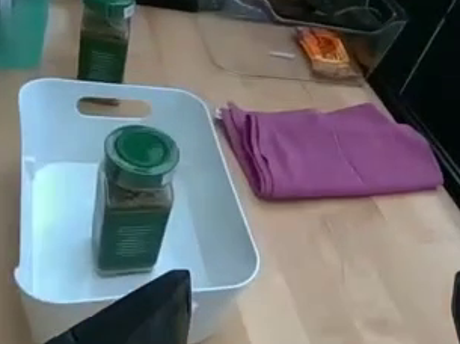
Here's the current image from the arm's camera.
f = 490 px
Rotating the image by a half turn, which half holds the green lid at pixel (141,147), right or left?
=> right
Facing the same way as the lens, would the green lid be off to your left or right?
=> left
